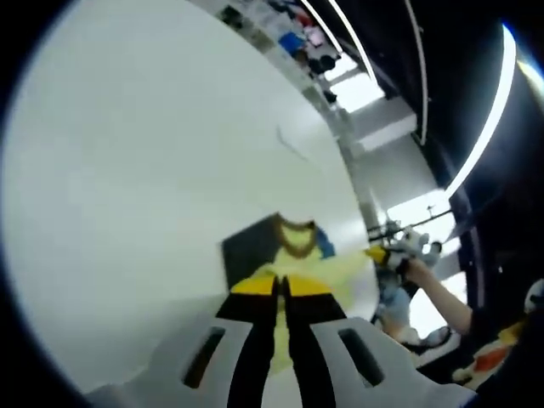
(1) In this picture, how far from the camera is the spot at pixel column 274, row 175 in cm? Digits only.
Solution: 33.5
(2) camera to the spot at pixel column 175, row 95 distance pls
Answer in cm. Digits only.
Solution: 19.6
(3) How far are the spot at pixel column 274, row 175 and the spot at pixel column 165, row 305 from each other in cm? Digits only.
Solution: 27.6
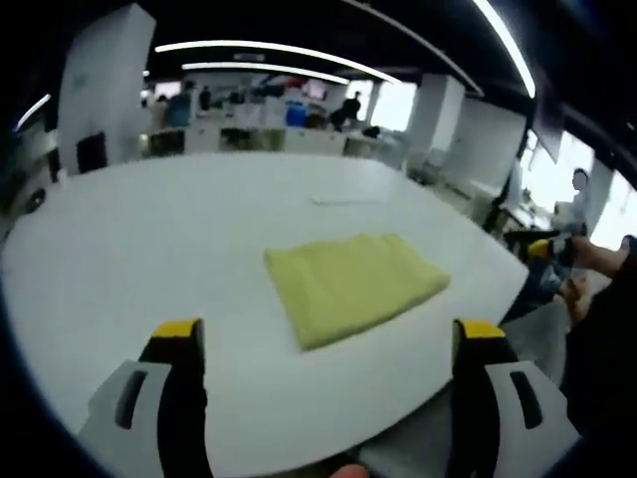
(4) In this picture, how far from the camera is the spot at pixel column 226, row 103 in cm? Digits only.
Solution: 428.6
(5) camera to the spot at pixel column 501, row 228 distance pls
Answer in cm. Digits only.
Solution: 199.4
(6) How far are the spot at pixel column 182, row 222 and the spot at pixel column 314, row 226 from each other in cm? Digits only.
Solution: 34.0
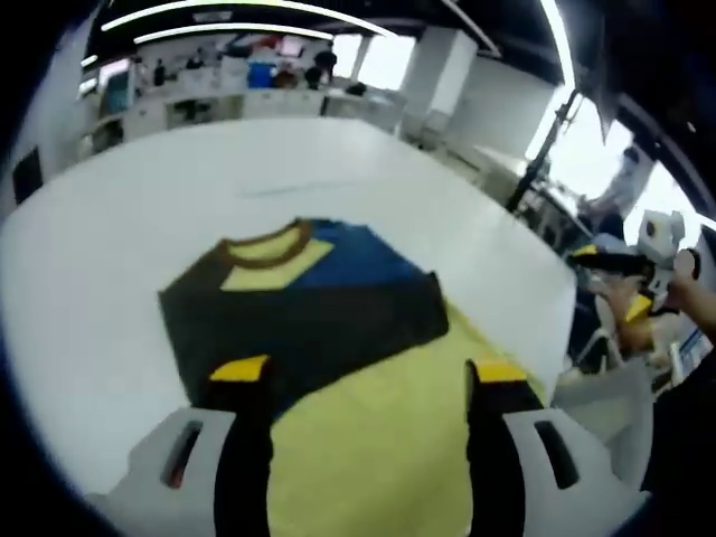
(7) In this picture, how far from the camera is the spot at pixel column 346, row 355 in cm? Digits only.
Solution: 22.3
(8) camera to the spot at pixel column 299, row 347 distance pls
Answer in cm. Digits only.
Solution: 21.4
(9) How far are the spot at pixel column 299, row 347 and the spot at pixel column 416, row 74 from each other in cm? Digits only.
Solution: 476.4
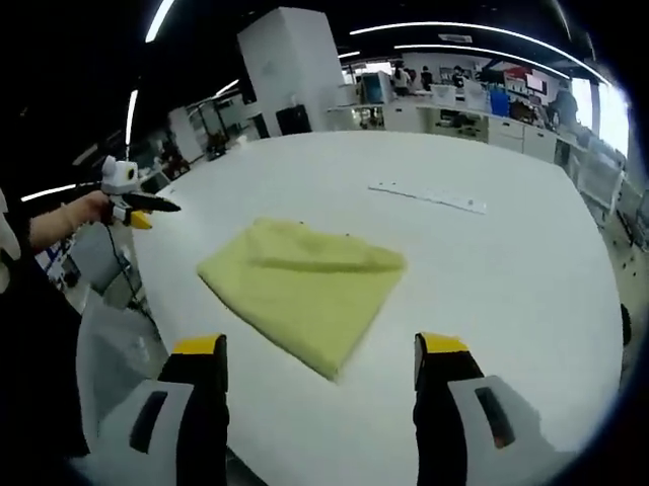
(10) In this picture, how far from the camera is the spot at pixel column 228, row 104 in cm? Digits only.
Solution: 449.4
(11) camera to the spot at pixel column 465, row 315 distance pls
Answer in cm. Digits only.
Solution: 22.6
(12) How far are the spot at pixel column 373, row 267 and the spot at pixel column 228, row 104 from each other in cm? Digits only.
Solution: 616.4
